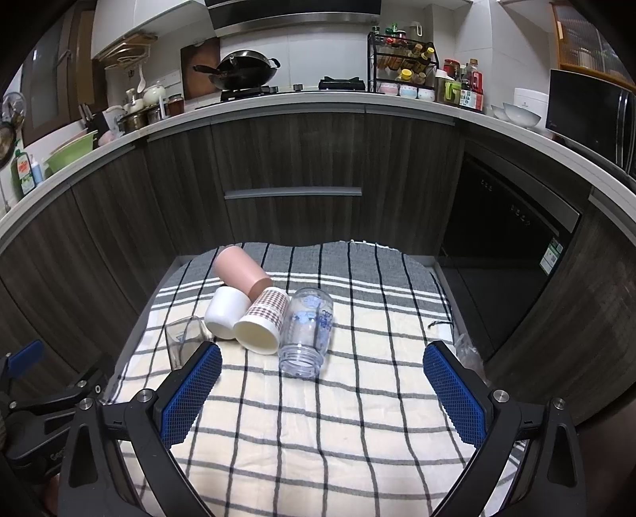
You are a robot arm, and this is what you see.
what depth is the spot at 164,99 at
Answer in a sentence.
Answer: The spot at 164,99 has a depth from the camera of 948 millimetres.
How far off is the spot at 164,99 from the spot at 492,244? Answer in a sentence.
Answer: Taking depth into account, the spot at 492,244 and the spot at 164,99 are 1794 millimetres apart.
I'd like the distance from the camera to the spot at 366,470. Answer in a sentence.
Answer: The spot at 366,470 lies at roughly 218 millimetres from the camera.
